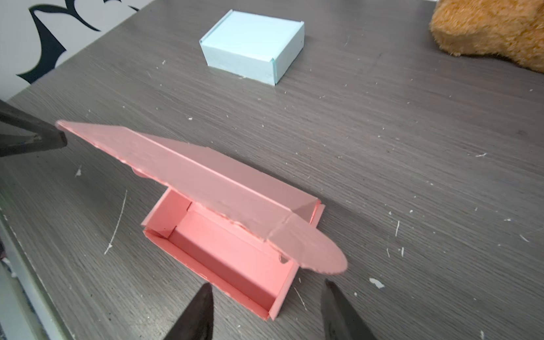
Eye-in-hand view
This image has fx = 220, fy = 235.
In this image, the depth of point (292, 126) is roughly 314mm.
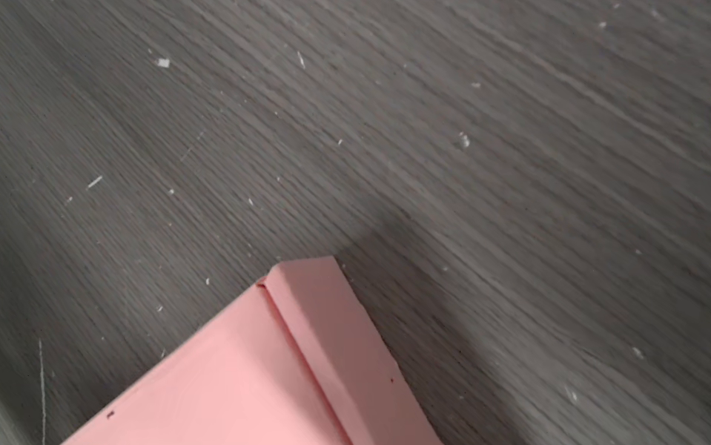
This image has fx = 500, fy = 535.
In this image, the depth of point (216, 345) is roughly 134mm.
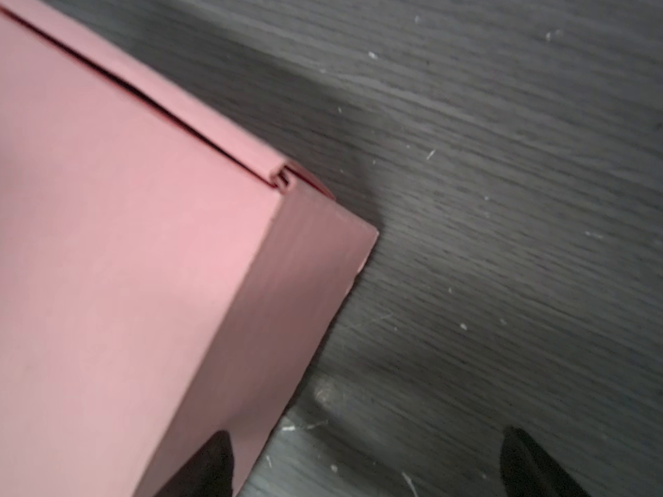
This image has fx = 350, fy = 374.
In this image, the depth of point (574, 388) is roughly 93mm.
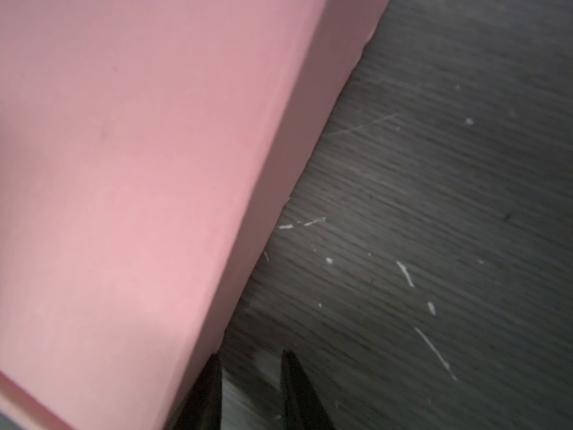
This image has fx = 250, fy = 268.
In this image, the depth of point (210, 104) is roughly 59mm.
